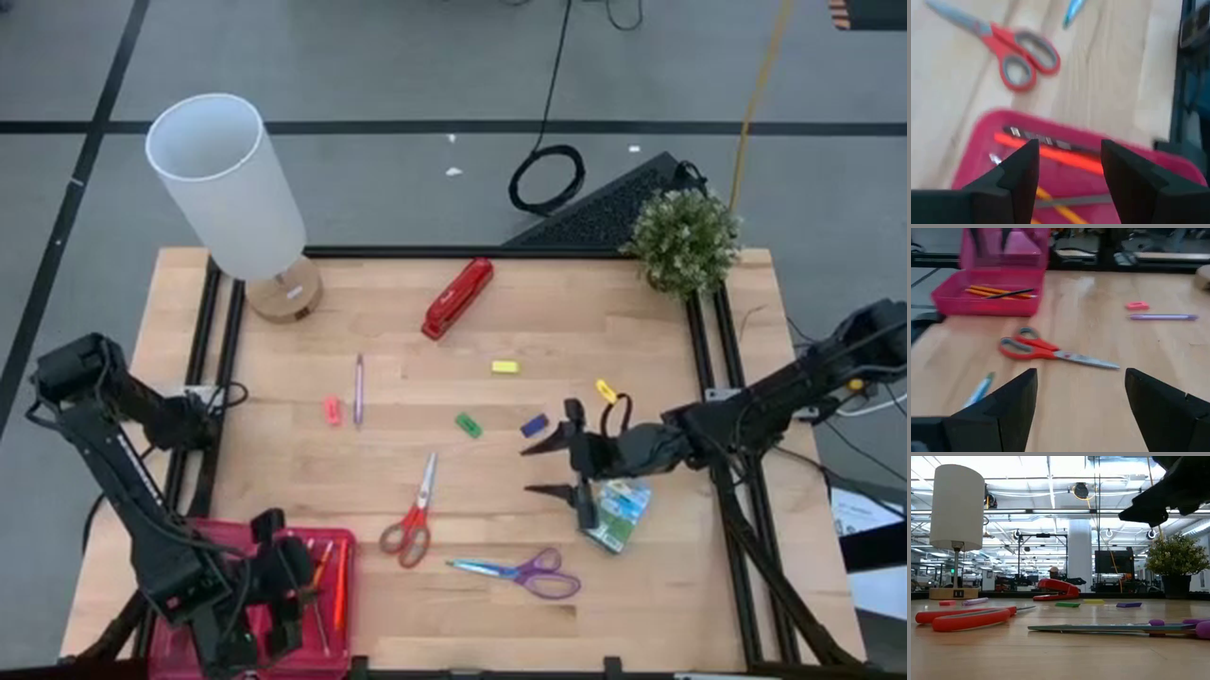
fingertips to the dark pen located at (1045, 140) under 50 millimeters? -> no
